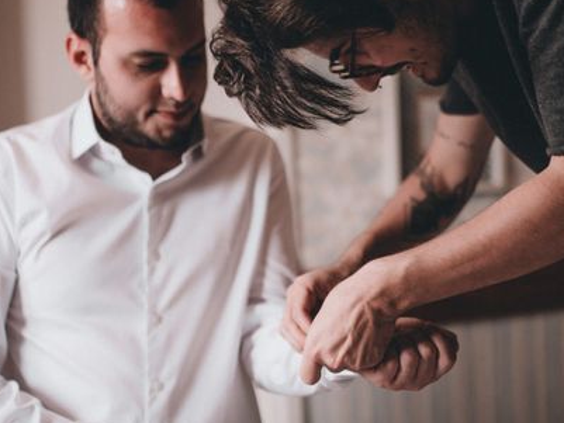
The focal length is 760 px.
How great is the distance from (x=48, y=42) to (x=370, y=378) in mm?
1343

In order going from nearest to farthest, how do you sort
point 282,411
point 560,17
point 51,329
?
point 560,17 → point 51,329 → point 282,411

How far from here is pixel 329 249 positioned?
2140 millimetres

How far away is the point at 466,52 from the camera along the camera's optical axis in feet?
3.61

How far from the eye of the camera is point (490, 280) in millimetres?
873

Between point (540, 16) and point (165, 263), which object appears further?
point (165, 263)

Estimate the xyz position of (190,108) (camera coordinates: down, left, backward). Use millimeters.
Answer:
(-185, 164, -1370)

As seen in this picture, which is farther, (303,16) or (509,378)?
(509,378)

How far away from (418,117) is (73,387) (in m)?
1.29

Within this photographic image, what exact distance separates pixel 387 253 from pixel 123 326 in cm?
49

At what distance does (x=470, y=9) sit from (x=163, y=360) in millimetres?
770

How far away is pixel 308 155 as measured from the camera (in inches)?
82.1

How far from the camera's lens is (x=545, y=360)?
7.56 feet

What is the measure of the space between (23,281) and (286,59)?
0.63m

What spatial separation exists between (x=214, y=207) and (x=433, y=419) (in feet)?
3.73

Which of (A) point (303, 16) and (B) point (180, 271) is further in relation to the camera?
(B) point (180, 271)

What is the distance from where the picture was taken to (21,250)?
1305 mm

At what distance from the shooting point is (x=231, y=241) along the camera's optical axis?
4.64 ft

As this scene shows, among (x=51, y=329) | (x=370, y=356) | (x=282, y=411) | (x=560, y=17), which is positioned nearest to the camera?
(x=560, y=17)

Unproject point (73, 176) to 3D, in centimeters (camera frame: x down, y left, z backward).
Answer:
(-6, 36, -133)

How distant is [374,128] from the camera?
2.15 meters

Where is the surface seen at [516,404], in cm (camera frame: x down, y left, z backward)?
(58, -71, -228)

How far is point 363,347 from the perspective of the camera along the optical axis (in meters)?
0.95
